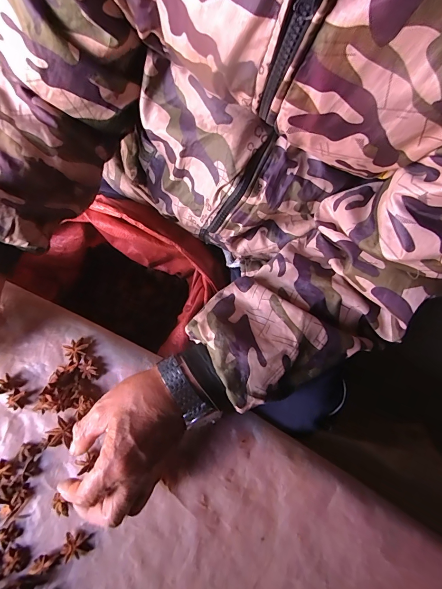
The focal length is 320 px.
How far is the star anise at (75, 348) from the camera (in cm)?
36.9
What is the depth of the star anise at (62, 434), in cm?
34.5
